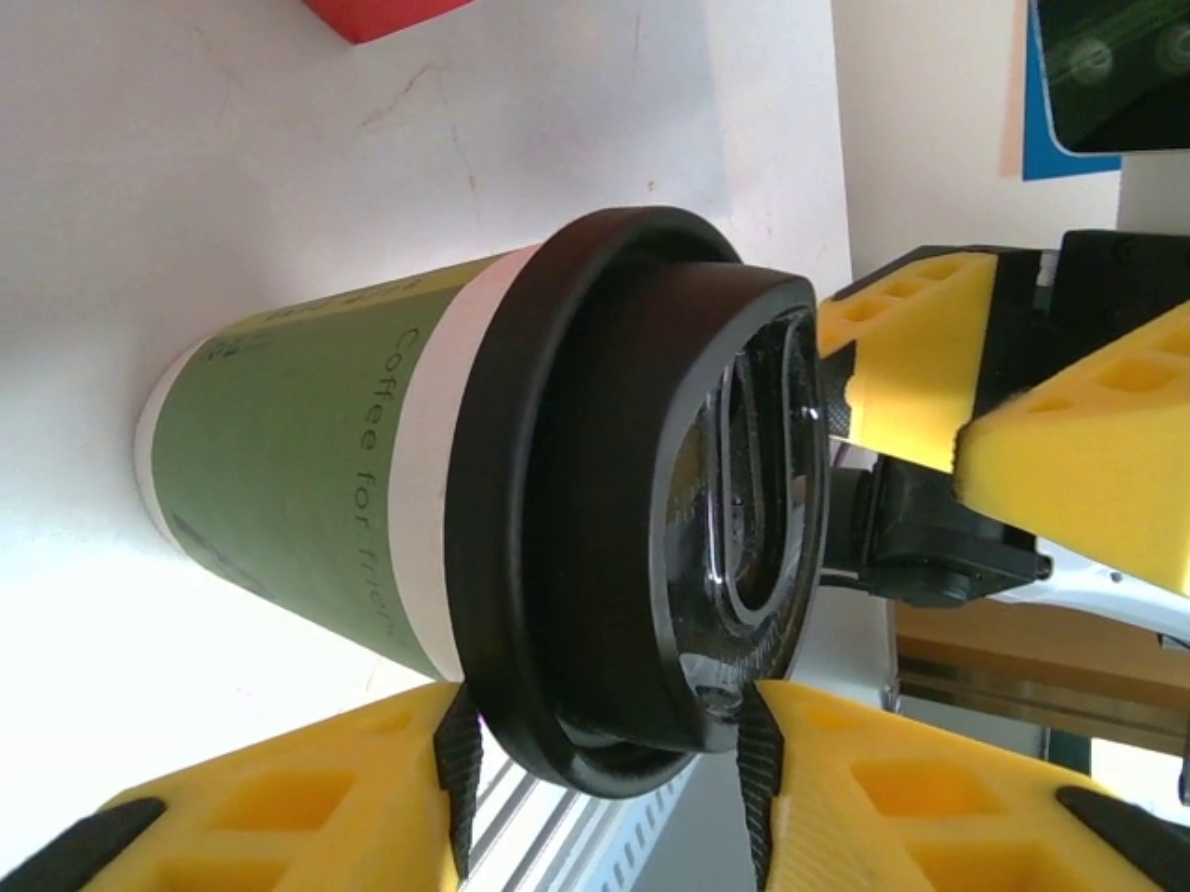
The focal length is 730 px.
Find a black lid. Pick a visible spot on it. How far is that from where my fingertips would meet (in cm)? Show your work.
Where the fingertips would meet: pixel (608, 716), depth ≈ 9.4 cm
Black lid: pixel (638, 484), depth ≈ 8.6 cm
Ahead = object depth - fingertip depth = 8.6 - 9.4 = -0.8 cm
Right of the fingertips ≈ 0.3 cm
Down from the fingertips ≈ -3.0 cm
Total distance = sqrt(ahead^2 + right^2 + down^2) = sqrt((-0.8)^2 + 0.3^2 + (-3.0)^2) = 3.1 cm
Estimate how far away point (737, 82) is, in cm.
40.7
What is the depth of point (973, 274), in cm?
17.6
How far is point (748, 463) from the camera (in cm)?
11.6
